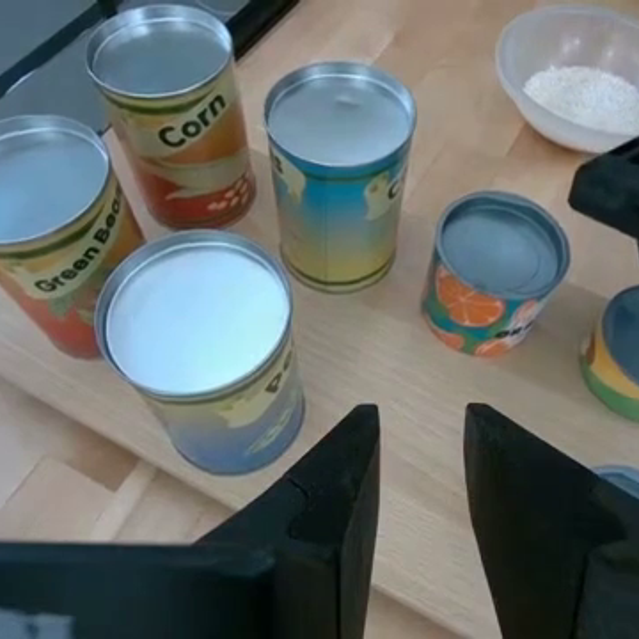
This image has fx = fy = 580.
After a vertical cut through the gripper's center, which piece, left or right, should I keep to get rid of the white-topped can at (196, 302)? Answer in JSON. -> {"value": "right"}
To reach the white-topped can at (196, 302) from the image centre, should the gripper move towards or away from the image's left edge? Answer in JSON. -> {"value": "towards"}
